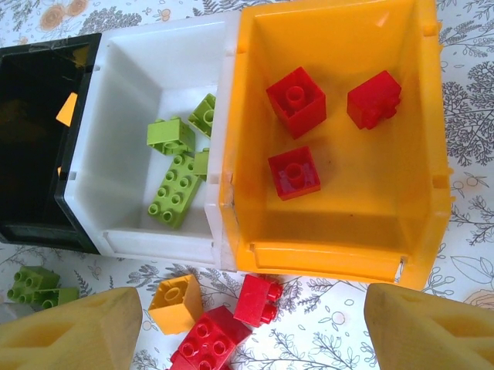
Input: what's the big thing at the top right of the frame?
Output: It's an open plastic bin with a few toy bricks inside.
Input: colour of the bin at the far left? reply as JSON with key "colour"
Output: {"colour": "black"}
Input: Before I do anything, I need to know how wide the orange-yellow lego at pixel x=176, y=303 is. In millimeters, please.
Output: approximately 42mm
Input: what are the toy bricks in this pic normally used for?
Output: They're snapped together to build things during play.
